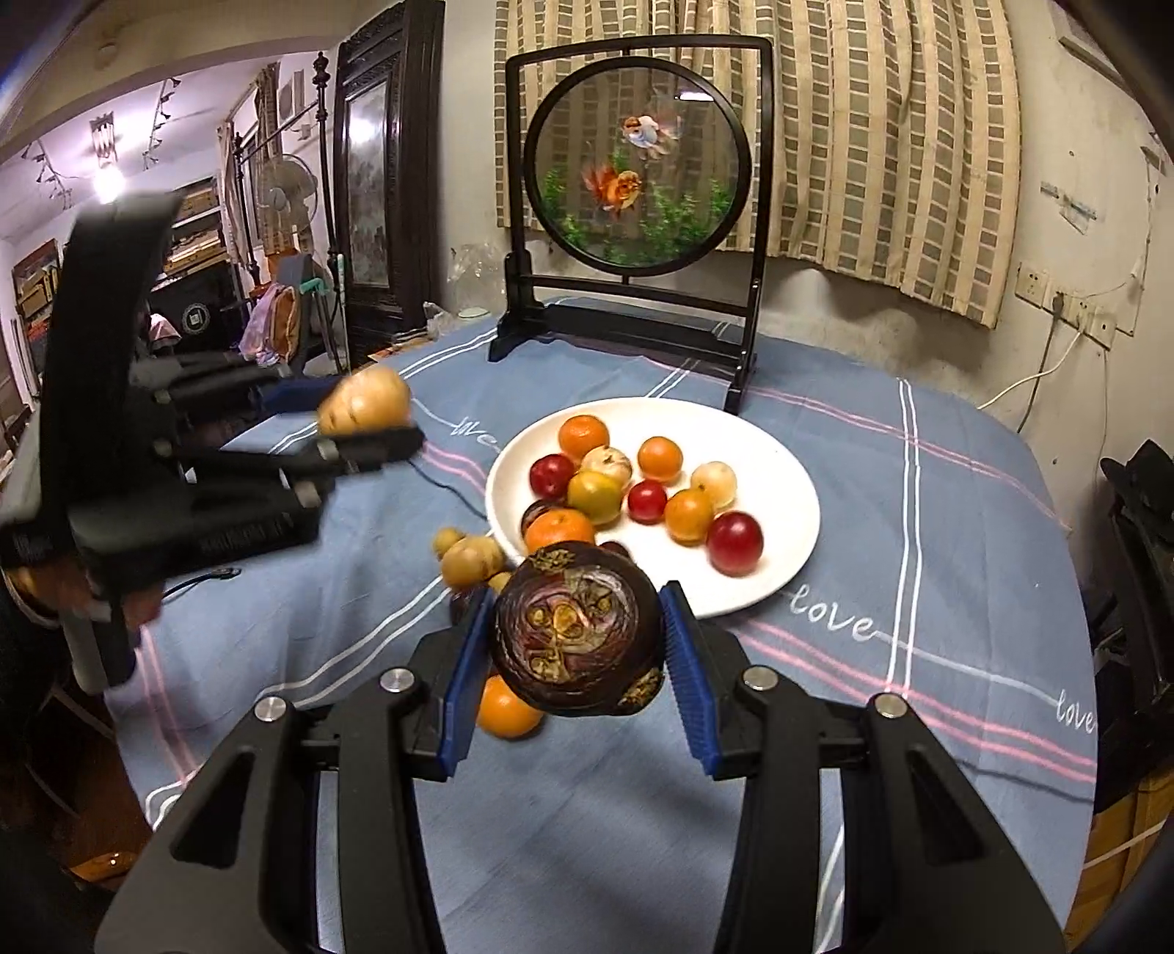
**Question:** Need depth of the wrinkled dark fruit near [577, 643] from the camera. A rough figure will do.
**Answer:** It's 10 centimeters away.

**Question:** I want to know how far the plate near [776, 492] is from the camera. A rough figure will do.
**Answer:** That's 34 centimeters.

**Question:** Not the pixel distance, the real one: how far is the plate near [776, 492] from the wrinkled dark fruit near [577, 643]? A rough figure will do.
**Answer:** About 30 centimeters, straight-line.

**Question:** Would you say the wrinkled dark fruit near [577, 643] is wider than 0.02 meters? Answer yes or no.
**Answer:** Yes.

